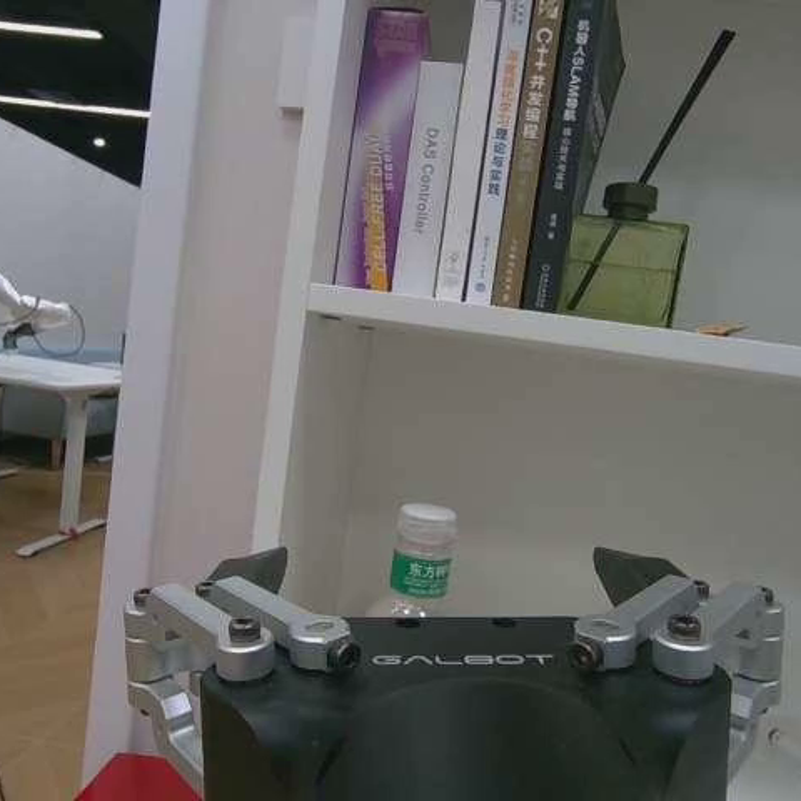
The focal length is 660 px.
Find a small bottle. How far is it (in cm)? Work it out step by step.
Pixel: (423, 558)
Edge pixels: (392, 557), (448, 574)
Apparent size = √((448 − 392)² + (574 − 557)²) = 59 px
Real size ≈ 4.0 cm
Distance = focal length × real size / apparent size = 660 × 4.0 / 59 = 44.7 cm
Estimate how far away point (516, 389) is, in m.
0.64
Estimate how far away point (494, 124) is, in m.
0.45
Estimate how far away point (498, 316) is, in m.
0.41
